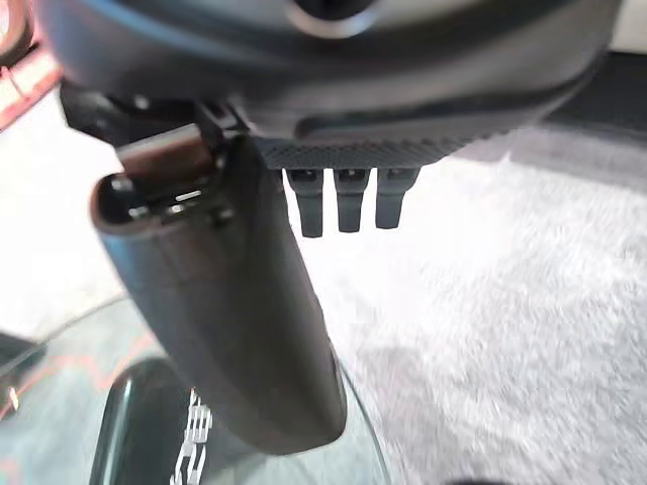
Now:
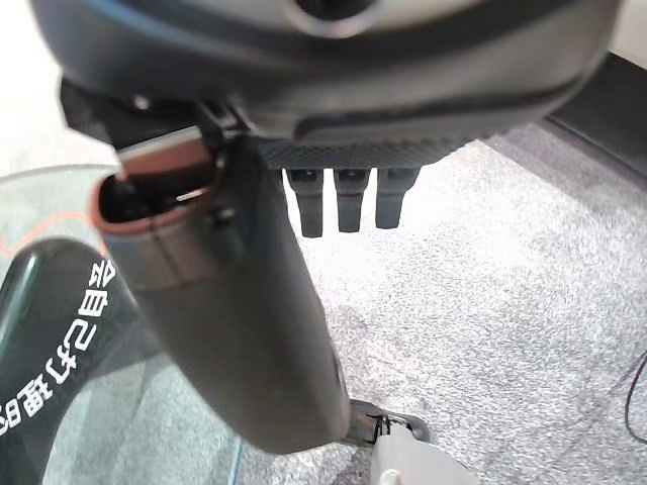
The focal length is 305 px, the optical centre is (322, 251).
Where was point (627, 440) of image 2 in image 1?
out of view
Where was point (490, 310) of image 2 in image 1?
[607, 339]
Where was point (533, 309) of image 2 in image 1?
out of view
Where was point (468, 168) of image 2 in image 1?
[519, 192]
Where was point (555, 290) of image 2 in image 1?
out of view
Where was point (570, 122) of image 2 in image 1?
[611, 123]
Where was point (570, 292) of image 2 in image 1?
out of view
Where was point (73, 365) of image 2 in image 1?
out of view
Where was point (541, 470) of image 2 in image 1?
out of view
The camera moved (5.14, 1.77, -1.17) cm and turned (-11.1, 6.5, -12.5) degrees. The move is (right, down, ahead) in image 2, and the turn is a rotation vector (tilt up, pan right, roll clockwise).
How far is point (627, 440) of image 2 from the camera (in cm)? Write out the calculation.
Match in image 1: out of view, so can't triangulate
Depth ≈ 45.1 cm
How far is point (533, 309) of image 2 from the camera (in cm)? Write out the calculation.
Match in image 1: out of view, so can't triangulate
Depth ≈ 54.4 cm
